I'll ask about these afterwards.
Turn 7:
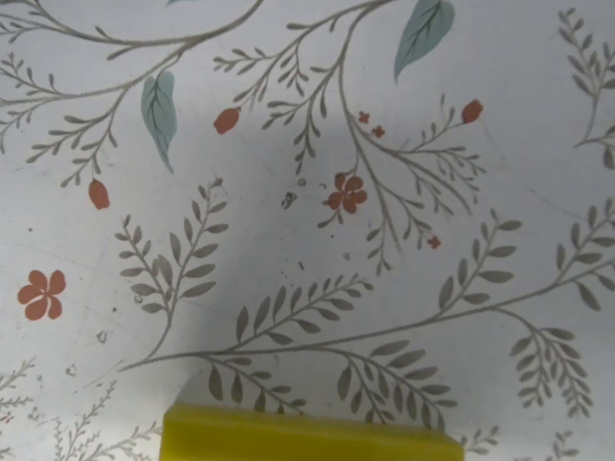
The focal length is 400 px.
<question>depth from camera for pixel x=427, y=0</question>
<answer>6.1 inches</answer>
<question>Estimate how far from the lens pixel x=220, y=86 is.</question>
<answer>5.6 inches</answer>
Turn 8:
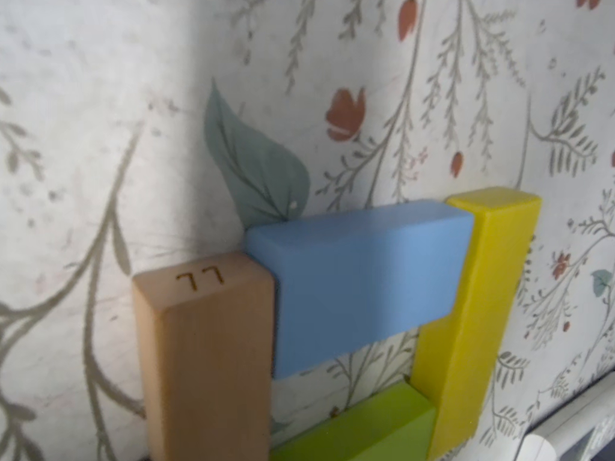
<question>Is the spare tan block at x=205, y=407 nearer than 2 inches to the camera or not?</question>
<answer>no</answer>
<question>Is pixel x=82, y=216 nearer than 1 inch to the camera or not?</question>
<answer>no</answer>
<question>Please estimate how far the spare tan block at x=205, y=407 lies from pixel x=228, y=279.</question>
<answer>1.0 inches</answer>
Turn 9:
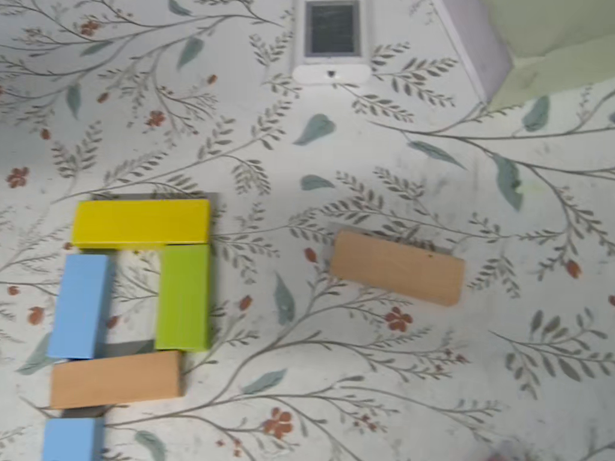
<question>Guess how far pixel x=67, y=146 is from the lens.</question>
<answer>11.2 inches</answer>
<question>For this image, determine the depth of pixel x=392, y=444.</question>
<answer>8.8 inches</answer>
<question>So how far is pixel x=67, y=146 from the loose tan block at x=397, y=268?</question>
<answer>9.7 inches</answer>
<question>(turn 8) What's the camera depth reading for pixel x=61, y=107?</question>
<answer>2.3 inches</answer>
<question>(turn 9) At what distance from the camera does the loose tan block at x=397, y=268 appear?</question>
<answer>9.7 inches</answer>
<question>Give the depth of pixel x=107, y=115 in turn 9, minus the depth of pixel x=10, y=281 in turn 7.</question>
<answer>6.8 inches</answer>
